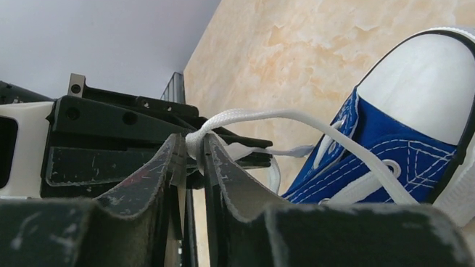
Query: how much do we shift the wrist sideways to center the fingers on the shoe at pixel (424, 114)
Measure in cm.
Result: right by 10.6 cm
